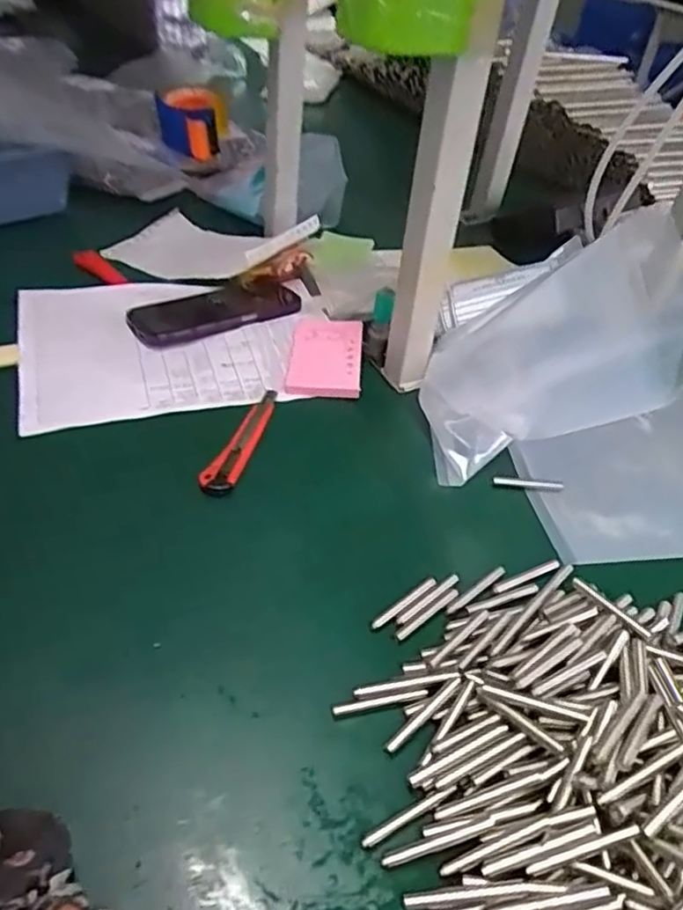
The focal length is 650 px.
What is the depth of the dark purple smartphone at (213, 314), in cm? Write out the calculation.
Opposite edges: (133, 333), (295, 292)
Physical span across the view ~ 17.0 cm
Span in the image = sqrt((295 - 133)**2 + (333 - 292)**2) = 167 px
Distance = focal length * physical span / span in the image = 650 * 17.0 / 167 = 66.2 cm
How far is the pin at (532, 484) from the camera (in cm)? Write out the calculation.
Opposite edges: (491, 481), (563, 488)
Physical span across the view ~ 5.9 cm
Span in the image = sqrt((563 - 491)**2 + (488 - 481)**2) = 72 px
Distance = focal length * physical span / span in the image = 650 * 5.9 / 72 = 53.3 cm
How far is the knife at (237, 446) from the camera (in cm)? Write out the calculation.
Opposite edges: (276, 394), (201, 490)
Physical span across the view ~ 10.1 cm
Span in the image = sqrt((276 - 201)**2 + (490 - 394)**2) = 122 px
Distance = focal length * physical span / span in the image = 650 * 10.1 / 122 = 53.8 cm
